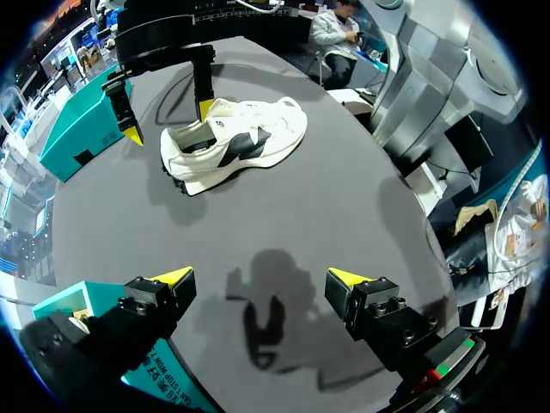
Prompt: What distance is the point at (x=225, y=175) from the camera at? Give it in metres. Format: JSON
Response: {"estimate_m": 0.320}

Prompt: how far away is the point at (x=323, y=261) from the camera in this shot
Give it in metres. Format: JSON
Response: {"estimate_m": 0.284}

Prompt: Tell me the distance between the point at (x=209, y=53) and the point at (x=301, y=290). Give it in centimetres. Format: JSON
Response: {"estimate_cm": 35.5}

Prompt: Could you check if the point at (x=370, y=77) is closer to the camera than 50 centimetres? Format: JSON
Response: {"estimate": false}

